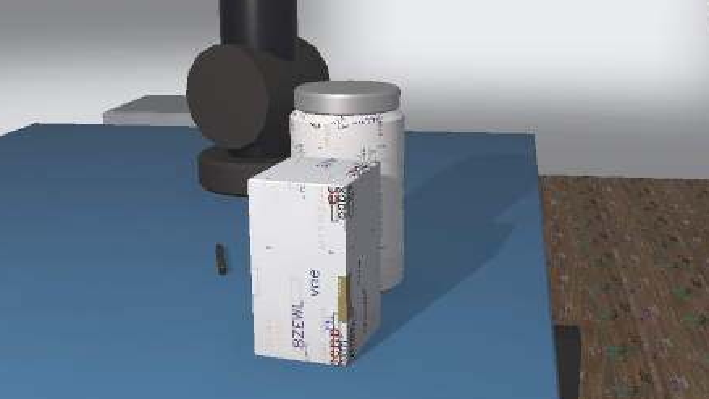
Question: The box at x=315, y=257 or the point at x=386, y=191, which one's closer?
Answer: The box at x=315, y=257 is nearer.

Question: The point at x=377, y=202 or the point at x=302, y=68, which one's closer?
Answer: The point at x=377, y=202 is nearer.

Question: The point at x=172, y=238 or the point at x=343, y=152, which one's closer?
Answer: The point at x=343, y=152 is nearer.

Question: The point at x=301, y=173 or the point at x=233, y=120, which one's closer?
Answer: The point at x=301, y=173 is nearer.

